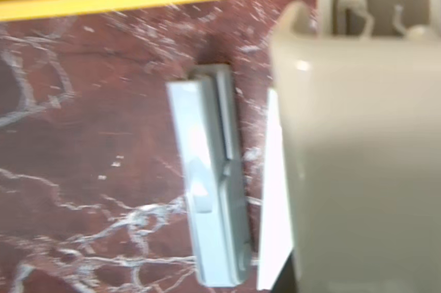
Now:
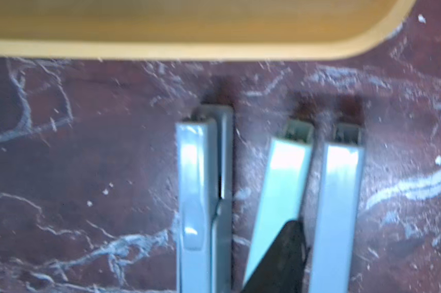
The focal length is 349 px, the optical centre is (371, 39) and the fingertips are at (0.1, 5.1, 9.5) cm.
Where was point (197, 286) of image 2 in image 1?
[214, 248]
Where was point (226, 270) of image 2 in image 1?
[243, 232]
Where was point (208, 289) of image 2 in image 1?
[225, 251]
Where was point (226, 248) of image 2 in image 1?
[240, 210]
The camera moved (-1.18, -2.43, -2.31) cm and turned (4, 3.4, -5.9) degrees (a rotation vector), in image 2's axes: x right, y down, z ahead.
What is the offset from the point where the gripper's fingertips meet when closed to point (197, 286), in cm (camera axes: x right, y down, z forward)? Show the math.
In image 1: (214, 248)
Lens distortion: small
Corrected for the turn = (214, 248) rotated by (-4, -3.4, 5.9) degrees = (157, 270)
Parallax in x = 157 - 197 = -40 px
Pixels from centre = 157 - 371 = -214 px
Depth = (focal length * move right - pixels from centre * move ahead) / parallax = (349 * (-1.18) - (-214) * (-2.31)) / (-40) = (-411.82 - 494.34) / (-40) = -906.16 / (-40) = 22.7 cm
Right of the camera ~ -11.3 cm
Down from the camera ~ 15.1 cm
Offset = (right, down, depth) - fingertips = (-11.3, 15.1, 22.7) - (0.1, 5.1, 9.5) = (-11.4, 10.0, 13.2) cm
If I closed now, would that point be between the fingertips? no
